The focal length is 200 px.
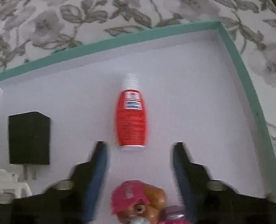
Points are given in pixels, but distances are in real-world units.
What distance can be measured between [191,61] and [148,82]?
0.169 feet

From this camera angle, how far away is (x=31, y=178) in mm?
187

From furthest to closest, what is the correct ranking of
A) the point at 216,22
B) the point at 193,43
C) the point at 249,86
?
1. the point at 193,43
2. the point at 216,22
3. the point at 249,86

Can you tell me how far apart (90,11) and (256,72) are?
0.743ft

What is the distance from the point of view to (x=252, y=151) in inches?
6.54

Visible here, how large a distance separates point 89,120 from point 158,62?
0.304 feet

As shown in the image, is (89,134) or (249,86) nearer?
(249,86)

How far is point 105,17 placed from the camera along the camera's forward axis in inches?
9.68

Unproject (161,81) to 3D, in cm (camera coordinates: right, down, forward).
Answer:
(2.4, -3.1, 20.2)

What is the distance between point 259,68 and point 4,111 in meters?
0.309

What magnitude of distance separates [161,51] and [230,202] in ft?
0.584

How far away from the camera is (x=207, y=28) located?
19.3 cm

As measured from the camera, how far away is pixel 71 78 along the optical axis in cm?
21.8

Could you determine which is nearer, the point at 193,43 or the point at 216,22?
the point at 216,22

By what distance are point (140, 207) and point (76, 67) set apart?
0.534ft

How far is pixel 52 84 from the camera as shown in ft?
0.721

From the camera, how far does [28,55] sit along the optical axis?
0.801 feet

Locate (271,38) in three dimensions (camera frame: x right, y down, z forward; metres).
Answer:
(0.168, -0.088, 0.203)

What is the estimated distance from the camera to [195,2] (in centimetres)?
23.5

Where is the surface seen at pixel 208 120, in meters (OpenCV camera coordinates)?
(0.066, 0.009, 0.183)

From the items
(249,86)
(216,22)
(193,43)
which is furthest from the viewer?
(193,43)

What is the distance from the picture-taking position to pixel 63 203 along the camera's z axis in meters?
0.067

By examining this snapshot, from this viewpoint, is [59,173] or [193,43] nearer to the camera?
[59,173]
